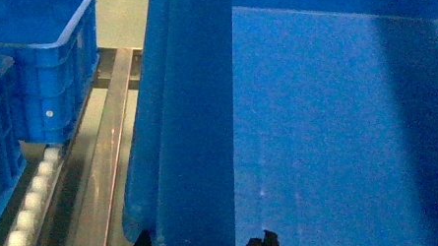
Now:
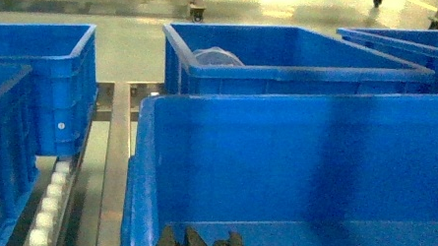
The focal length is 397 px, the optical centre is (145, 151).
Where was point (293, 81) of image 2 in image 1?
hidden
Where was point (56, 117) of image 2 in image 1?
[44, 105]
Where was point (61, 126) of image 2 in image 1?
[49, 114]
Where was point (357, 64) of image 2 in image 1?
hidden
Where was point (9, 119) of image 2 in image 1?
out of view
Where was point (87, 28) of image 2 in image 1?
out of view
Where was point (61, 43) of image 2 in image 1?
[60, 7]
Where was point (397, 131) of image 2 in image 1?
hidden
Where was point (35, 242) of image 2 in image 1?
out of view
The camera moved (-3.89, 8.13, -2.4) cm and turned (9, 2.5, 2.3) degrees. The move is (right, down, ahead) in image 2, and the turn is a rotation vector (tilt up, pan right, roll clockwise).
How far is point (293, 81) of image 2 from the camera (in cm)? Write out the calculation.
Same point in image 1: hidden, so can't triangulate
Depth by eye ~ 54.3 cm
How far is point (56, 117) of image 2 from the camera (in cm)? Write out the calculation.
Same point in image 1: (44, 105)
Lens distortion: small
With the camera's turn undone = (44, 105) rotated by (-9, -2.5, -2.3) degrees = (25, 172)
Shift in y = 172 - 117 = 55 px
Pixels from centre = 172 - 151 = 21 px
Depth = (focal length * move down - pixels from centre * move ahead) / shift = (397 * 8.13 - 21 * (-2.4)) / 55 = (3227.61 - (-50.4)) / 55 = 3278.01 / 55 = 59.6 cm
